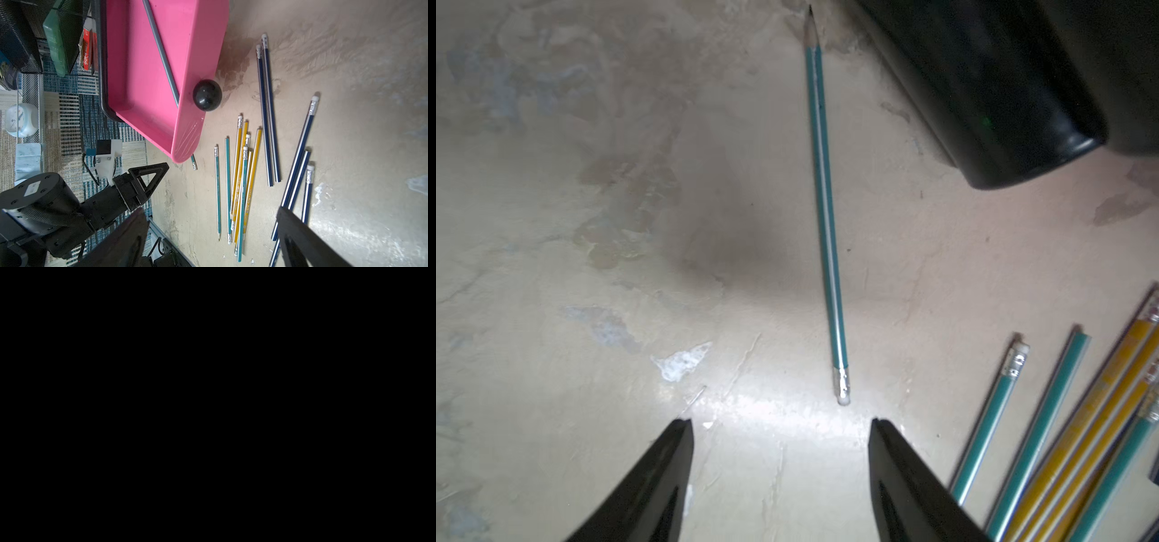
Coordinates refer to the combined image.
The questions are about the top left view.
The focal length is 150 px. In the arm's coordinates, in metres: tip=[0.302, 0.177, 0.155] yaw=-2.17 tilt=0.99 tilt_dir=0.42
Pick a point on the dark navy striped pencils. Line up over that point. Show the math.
Dark navy striped pencils: at (265, 115)
Spot straight below the gripper: (303, 177)
Gap right in the picture ≈ -0.050 m
Gap up in the picture ≈ 0.071 m
Picture right, in the arm's axes = (cos(yaw), sin(yaw)) = (cos(-2.17), sin(-2.17)) = (-0.564, -0.826)
Picture up, in the arm's axes = (-sin(yaw), cos(yaw)) = (0.826, -0.564)
Move = gap right × picture right + gap up × picture up = -0.050 × (-0.564, -0.826) + 0.071 × (0.826, -0.564) = (0.087, 0.001) m
New position = tip + move = (0.302, 0.177) + (0.087, 0.001) = (0.389, 0.178) m
Length of the move = √(0.087² + 0.001²) = 0.087 m
Lined up already (within 0.02 m)? 0.087 ≥ 0.02, so no
